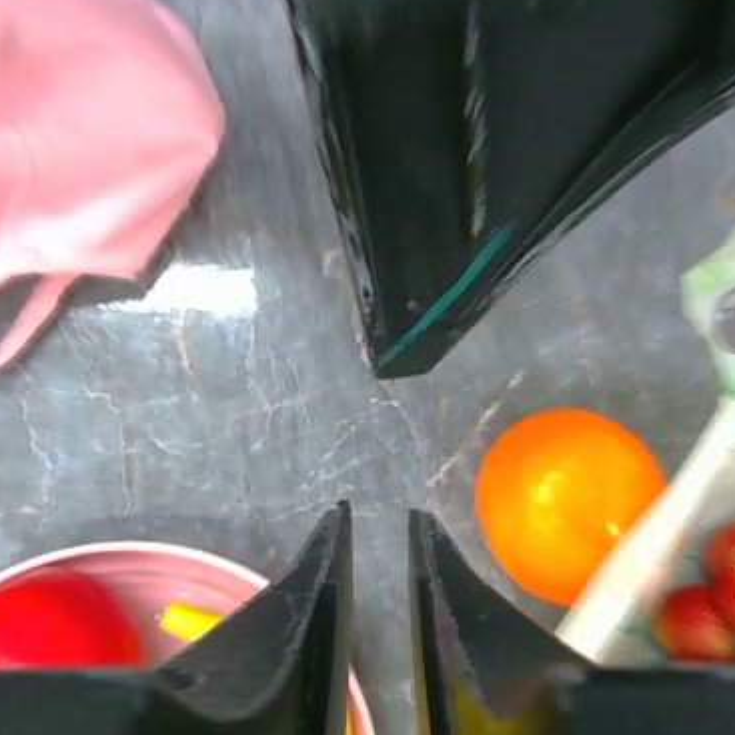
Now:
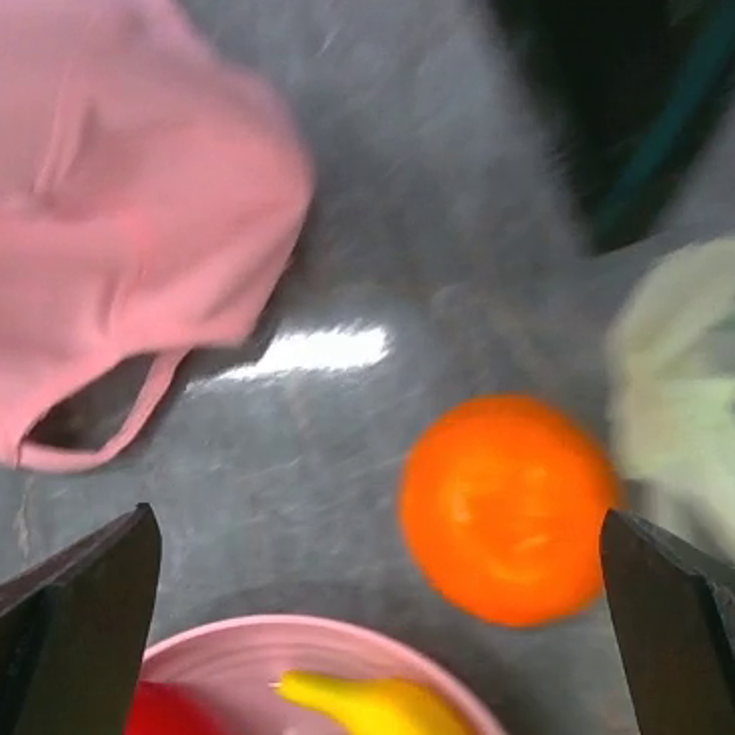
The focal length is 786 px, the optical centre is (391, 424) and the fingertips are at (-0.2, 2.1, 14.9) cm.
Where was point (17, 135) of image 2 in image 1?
out of view
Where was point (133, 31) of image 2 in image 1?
out of view
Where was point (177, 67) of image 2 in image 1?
out of view
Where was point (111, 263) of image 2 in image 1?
[4, 177]
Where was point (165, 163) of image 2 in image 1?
[74, 85]
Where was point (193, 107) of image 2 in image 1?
[110, 34]
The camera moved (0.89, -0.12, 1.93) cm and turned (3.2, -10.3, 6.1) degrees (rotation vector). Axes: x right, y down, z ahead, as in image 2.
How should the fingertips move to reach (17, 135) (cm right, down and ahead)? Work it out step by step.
In image 1: out of view, so can't triangulate
Estimated depth ≈ 24.2 cm
Right of the camera ≈ -11.7 cm
Down from the camera ≈ -9.0 cm
Offset = (right, down, depth) - fingertips = (-11.7, -9.0, 24.2) - (-0.2, 2.1, 14.9) = (-11.5, -11.1, 9.3) cm
If I closed now, would that point be between the fingertips? no
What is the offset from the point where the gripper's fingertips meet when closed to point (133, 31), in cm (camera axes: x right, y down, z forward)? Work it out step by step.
In image 1: out of view, so can't triangulate
Estimated depth ≈ 24.7 cm
Right of the camera ≈ -8.2 cm
Down from the camera ≈ -12.5 cm
Offset = (right, down, depth) - fingertips = (-8.2, -12.5, 24.7) - (-0.2, 2.1, 14.9) = (-8.0, -14.6, 9.8) cm
If I closed now, would that point be between the fingertips? no
